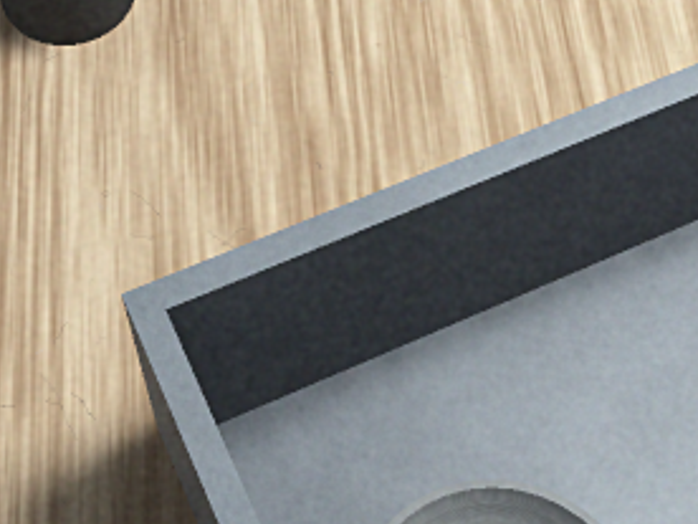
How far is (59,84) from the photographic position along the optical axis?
59.5 cm

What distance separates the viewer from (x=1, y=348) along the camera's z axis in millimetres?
542

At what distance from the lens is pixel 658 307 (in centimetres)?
55.5

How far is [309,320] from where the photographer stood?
0.48 metres

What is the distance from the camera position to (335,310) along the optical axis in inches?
18.98

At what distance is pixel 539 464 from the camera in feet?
1.73

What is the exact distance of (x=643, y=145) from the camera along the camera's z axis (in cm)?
47.8

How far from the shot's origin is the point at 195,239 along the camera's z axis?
22.25 inches
